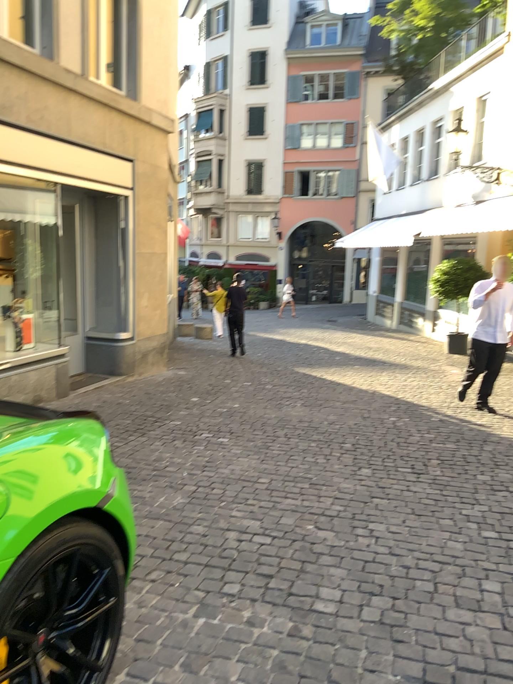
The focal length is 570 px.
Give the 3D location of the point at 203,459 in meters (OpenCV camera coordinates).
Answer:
(-0.40, 0.95, 4.32)

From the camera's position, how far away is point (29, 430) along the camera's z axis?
1.82 metres

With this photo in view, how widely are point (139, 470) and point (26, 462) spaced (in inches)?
102

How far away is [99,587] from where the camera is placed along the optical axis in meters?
1.90

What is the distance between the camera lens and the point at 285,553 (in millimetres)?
2992

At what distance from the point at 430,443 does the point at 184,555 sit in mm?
2681

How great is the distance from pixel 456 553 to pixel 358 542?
52 centimetres

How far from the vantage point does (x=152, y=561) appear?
285 centimetres

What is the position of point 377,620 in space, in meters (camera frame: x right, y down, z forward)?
(0.51, 1.21, 2.41)

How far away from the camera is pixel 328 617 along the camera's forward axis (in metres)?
2.42

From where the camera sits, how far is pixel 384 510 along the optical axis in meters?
3.65

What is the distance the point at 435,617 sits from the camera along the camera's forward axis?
243 cm

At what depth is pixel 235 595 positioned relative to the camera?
2562 mm

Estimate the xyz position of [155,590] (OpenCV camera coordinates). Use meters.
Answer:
(-0.46, 1.16, 2.59)

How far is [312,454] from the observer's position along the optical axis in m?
4.55
